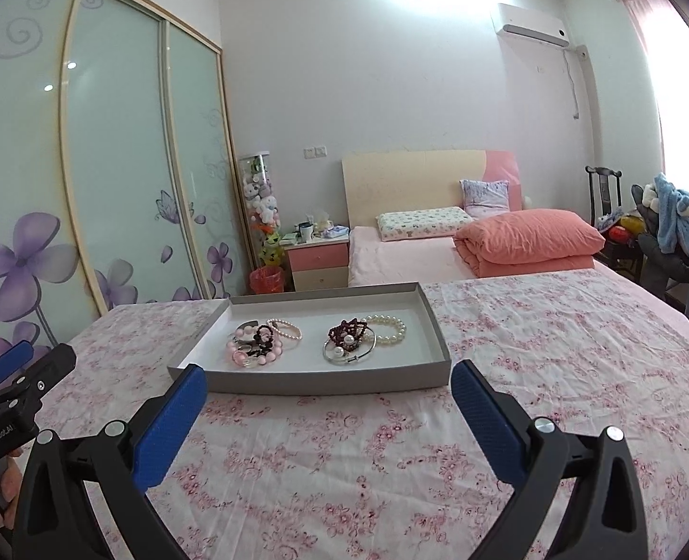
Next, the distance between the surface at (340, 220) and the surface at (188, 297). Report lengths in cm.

It's about 134.2 cm.

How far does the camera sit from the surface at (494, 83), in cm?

185.6 cm.

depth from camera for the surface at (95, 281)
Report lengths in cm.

80.7 cm or so.

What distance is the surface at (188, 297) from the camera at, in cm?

The camera is 153.3 cm from the surface at (188, 297).

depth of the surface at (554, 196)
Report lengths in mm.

About 2166 mm.

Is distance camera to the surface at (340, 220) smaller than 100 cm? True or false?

False

